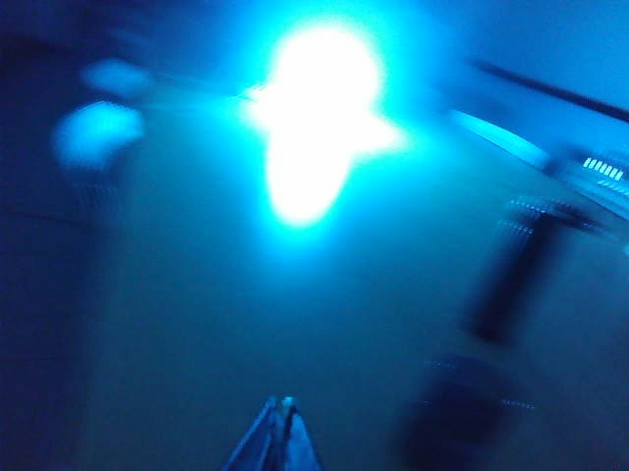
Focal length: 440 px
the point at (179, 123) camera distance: 128.3 cm
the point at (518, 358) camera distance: 62.6 cm
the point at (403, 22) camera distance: 242.3 cm
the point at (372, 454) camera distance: 44.7 cm
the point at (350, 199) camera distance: 102.2 cm
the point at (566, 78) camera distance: 242.2 cm
